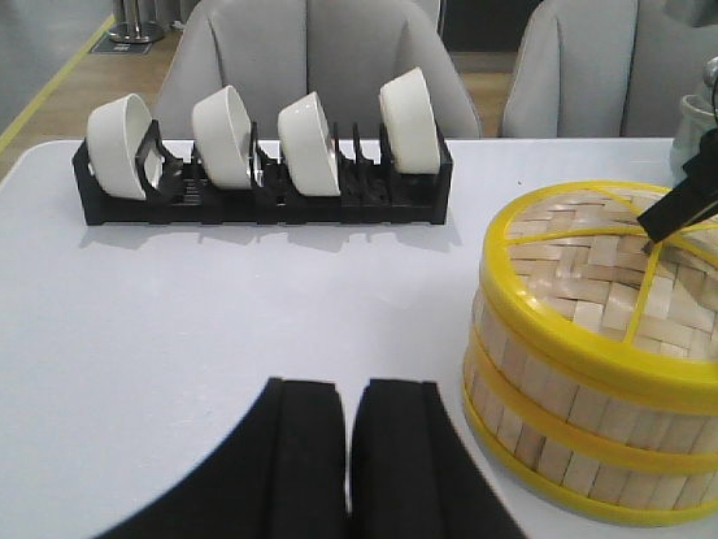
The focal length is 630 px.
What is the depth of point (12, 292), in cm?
61.1
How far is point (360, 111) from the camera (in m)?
1.009
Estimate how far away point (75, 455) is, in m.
0.462
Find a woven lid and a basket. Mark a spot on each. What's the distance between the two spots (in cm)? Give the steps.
Woven lid: at (656, 324), depth ~ 37.3 cm
Basket: at (616, 351), depth ~ 35.7 cm
Offset across the image ~ 3.3 cm
Depth offset = 37.3 - 35.7 = 1.6 cm
Straight-line distance = sqrt(offset across the image**2 + depth offset**2) = sqrt(3.3**2 + 1.6**2) = 3.7 cm
